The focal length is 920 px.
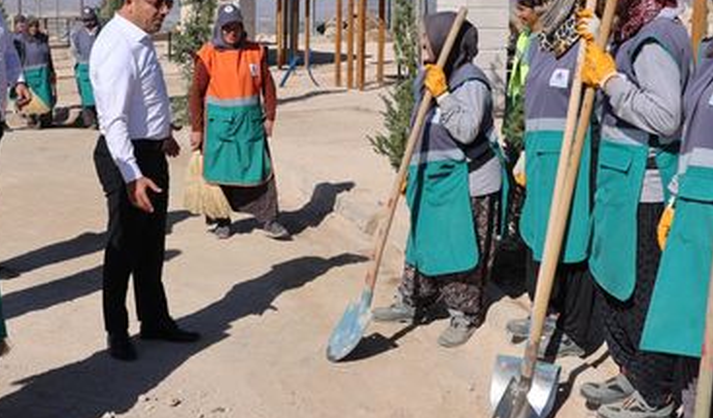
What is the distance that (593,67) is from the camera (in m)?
3.20

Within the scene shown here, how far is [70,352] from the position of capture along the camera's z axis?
4.72 m

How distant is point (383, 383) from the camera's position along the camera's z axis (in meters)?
4.27

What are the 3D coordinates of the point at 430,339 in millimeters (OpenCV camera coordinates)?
(385, 673, 4797)

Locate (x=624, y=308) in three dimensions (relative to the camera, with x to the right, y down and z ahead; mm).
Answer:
(1042, 386, 3534)

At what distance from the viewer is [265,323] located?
5.16 meters

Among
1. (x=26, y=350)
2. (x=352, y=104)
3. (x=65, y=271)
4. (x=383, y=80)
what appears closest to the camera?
(x=26, y=350)

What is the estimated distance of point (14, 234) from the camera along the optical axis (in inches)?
279

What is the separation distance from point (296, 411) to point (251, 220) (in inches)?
149

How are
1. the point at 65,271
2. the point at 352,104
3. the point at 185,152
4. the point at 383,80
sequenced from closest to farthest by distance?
1. the point at 65,271
2. the point at 185,152
3. the point at 352,104
4. the point at 383,80

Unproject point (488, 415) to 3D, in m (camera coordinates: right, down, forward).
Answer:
(0.56, 0.87, 3.92)

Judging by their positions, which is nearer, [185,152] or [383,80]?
[185,152]

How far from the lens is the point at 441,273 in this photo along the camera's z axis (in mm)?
4501

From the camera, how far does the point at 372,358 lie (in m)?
4.57

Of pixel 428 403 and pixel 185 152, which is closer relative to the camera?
pixel 428 403

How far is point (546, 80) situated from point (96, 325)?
2.78 metres

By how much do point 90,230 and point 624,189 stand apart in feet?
16.0

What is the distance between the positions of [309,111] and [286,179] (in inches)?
197

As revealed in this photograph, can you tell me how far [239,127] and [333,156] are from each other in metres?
2.87

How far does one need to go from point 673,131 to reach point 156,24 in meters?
2.42

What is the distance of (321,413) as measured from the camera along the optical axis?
399 cm

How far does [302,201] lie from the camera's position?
27.2 feet

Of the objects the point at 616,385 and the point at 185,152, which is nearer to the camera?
the point at 616,385
